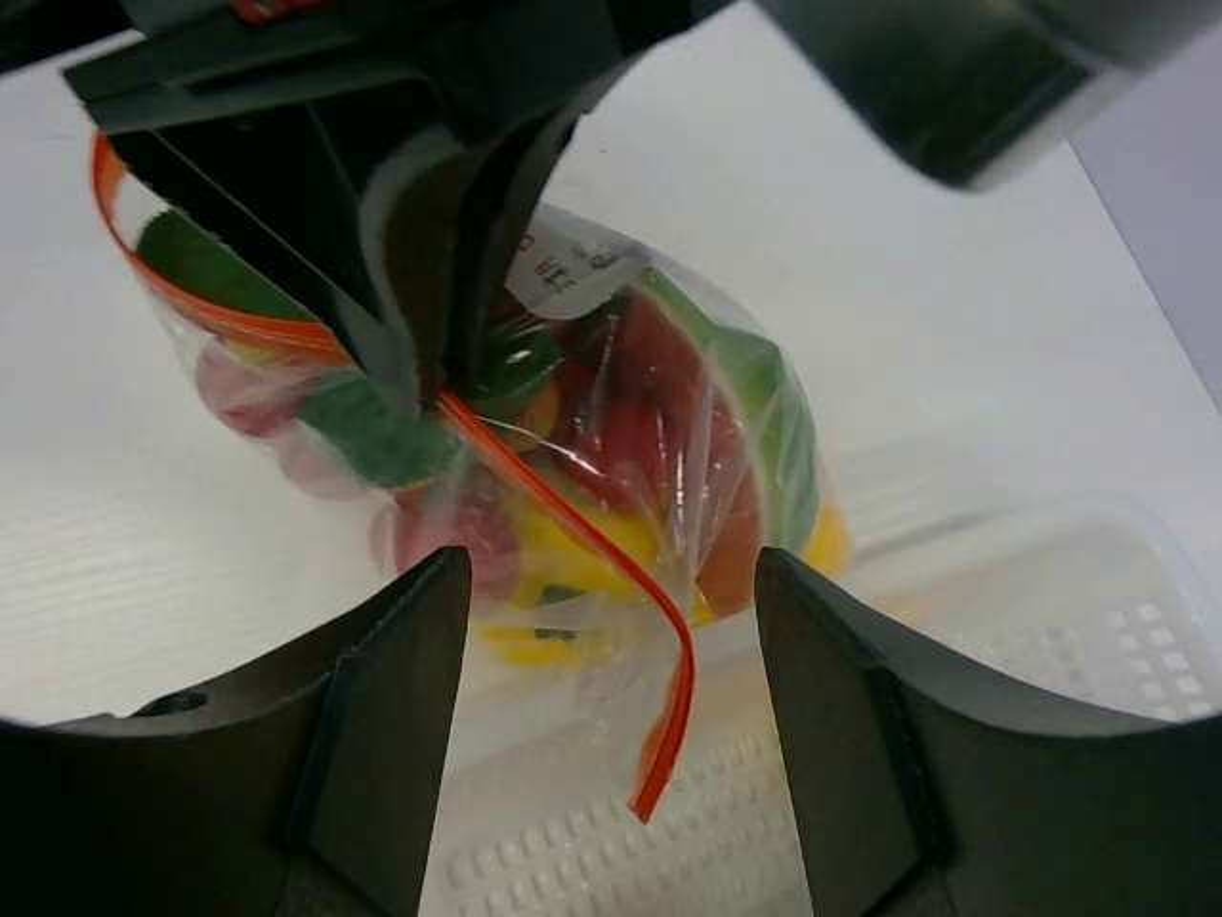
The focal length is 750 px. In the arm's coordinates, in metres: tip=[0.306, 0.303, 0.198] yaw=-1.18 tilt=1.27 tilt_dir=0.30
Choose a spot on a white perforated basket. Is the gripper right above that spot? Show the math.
White perforated basket: at (1075, 597)
Spot straight below the gripper: (495, 672)
Gap right in the image ≈ 0.242 m
Gap up in the image ≈ 0.030 m
Image right, in the arm's axes = (cos(yaw), sin(yaw)) = (cos(-1.18), sin(-1.18)) = (0.381, -0.925)
Image up, in the arm's axes = (-sin(yaw), cos(yaw)) = (0.925, 0.381)
Move = gap right * image right + gap up * image up = 0.242 * (0.381, -0.925) + 0.030 * (0.925, 0.381) = (0.120, -0.212) m
Target = tip + move = (0.306, 0.303) + (0.120, -0.212) = (0.426, 0.091) m
Distance to move = sqrt(0.120^2 + (-0.212)^2) = 0.244 m
Lined up (within 0.02 m)? 0.244 >= 0.02, so no
